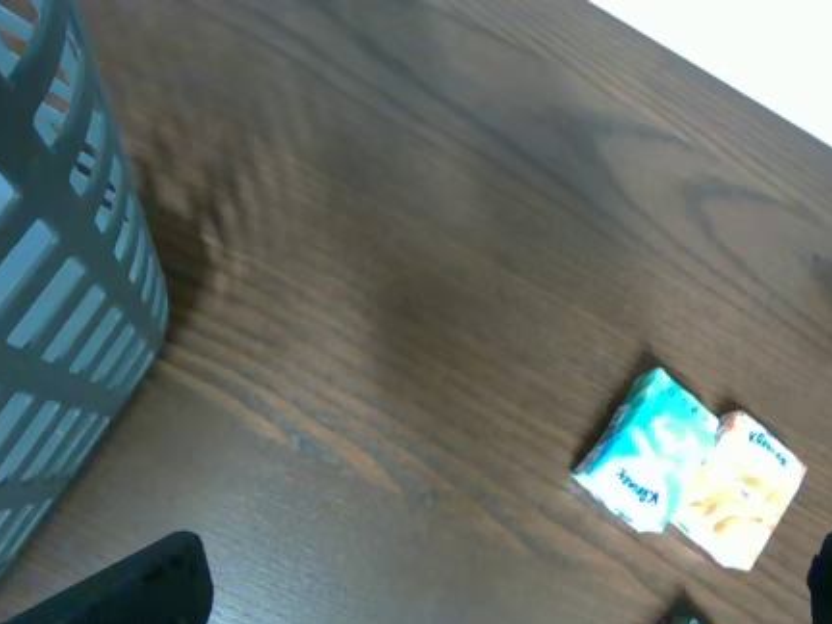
How far forward must the end effector still travel before its fingertips come level with the packet at [657, 442]? 0.206m.
Looking down from my wrist, is the packet at [657, 442] off to my left? No.
